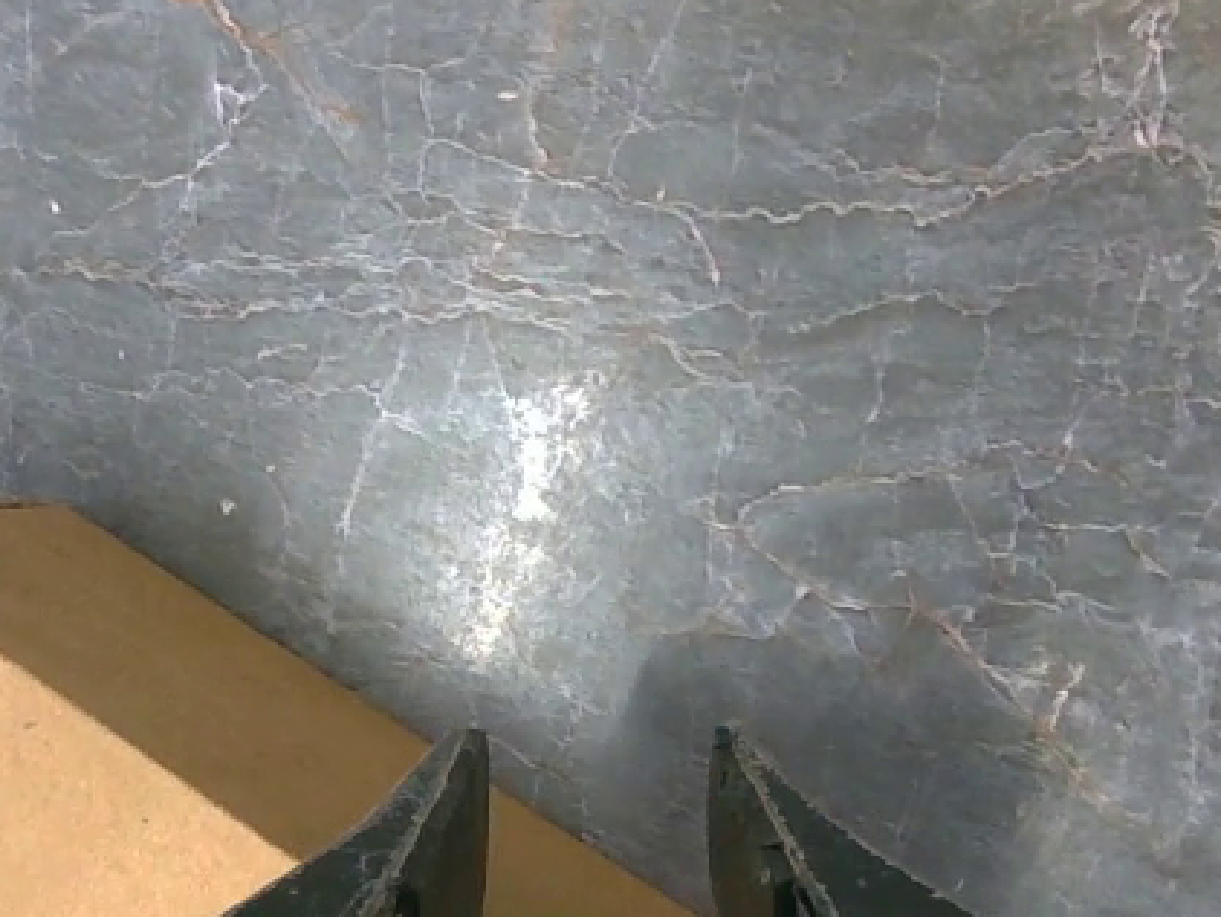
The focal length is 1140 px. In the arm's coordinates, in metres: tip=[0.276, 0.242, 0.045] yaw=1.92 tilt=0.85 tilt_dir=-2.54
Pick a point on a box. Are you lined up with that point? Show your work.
Box: at (10, 750)
Where the gripper would land if lowered vertically: (653, 723)
Error right in the image ≈ -0.077 m
Error up in the image ≈ 0.001 m
Image right, in the arm's axes = (cos(yaw), sin(yaw)) = (cos(1.92), sin(1.92)) = (-0.342, 0.940)
Image up, in the arm's axes = (-sin(yaw), cos(yaw)) = (-0.940, -0.342)
Move = error right * image right + error up * image up = -0.077 * (-0.342, 0.940) + 0.001 * (-0.940, -0.342) = (0.025, -0.073) m
Goal = tip + move = (0.276, 0.242) + (0.025, -0.073) = (0.301, 0.169) m
Length of the move = sqrt(0.025^2 + (-0.073)^2) = 0.077 m
Lined up (within 0.02 m)? 0.077 >= 0.02, so no
